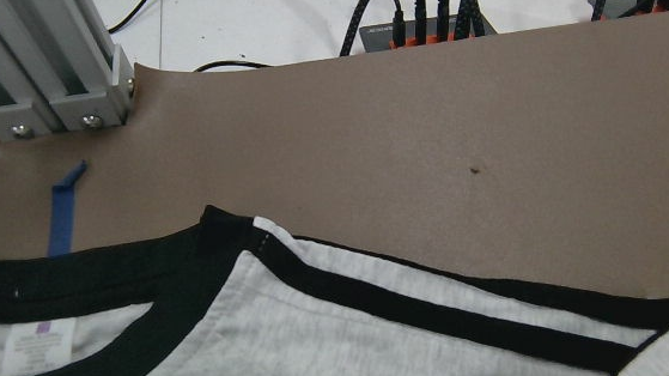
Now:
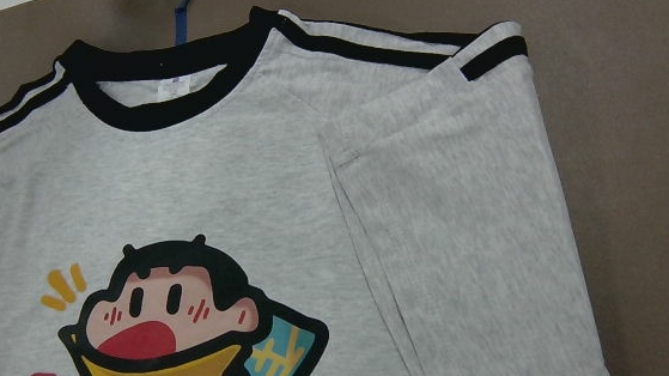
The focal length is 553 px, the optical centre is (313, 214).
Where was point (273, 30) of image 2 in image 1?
[245, 255]
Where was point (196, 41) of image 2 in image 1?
[91, 251]
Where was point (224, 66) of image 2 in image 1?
[145, 309]
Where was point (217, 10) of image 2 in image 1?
[133, 196]
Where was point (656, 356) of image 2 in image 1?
out of view
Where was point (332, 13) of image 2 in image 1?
[343, 226]
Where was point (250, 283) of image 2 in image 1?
out of view
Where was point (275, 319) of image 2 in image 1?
out of view
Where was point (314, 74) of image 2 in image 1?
[323, 346]
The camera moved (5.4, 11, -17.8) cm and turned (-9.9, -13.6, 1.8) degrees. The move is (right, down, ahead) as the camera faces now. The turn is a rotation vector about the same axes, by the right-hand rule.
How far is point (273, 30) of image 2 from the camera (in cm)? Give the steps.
In image 1: (245, 255)
Lens distortion: small
Corrected for the turn = (245, 255) rotated by (9.9, 13.6, -1.8) degrees = (377, 159)
Parallax in y = 159 - 30 = 129 px
Pixels from centre = 159 - 214 = -55 px
Depth = (focal length × move down - pixels from centre × move ahead) / parallax = (553 × 11 - (-55) × (-17.8)) / 129 = (6083 - 979) / 129 = 5104 / 129 = 39.6 cm
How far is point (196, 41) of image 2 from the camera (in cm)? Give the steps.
In image 1: (91, 251)
Lens distortion: small
Corrected for the turn = (91, 251) rotated by (9.9, 13.6, -1.8) degrees = (232, 160)
Parallax in y = 160 - 41 = 119 px
Pixels from centre = 160 - 214 = -54 px
Depth = (focal length × move down - pixels from centre × move ahead) / parallax = (553 × 11 - (-54) × (-17.8)) / 119 = (6083 - 961.2) / 119 = 5121.8 / 119 = 43.0 cm
